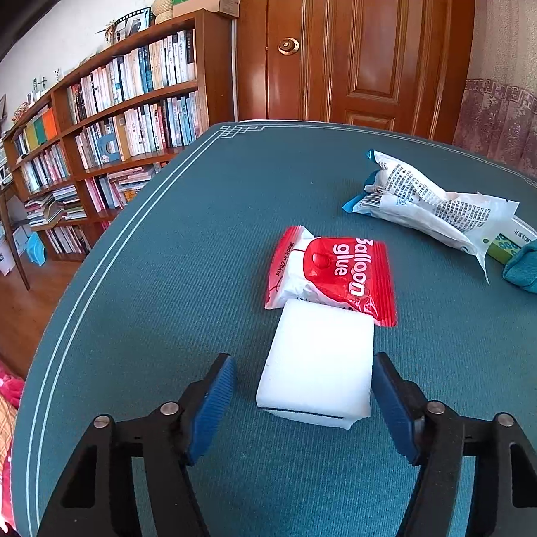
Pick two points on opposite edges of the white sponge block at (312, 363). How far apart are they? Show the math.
True size: about 4.5 cm
Edge pixels: (268, 354), (371, 375)
Size in pixels = sqrt((371 - 268)^2 + (375 - 354)^2) = 105 px
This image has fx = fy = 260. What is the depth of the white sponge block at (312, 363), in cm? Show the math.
Depth = focal length * true size / size in pixels = 260 * 4.5 / 105 = 11.1 cm
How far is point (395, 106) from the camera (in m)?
0.715
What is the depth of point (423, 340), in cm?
14.1
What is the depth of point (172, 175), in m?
0.267
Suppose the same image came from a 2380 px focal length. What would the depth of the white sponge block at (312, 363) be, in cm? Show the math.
Depth = focal length * true size / size in pixels = 2380 * 4.5 / 105 = 102.0 cm
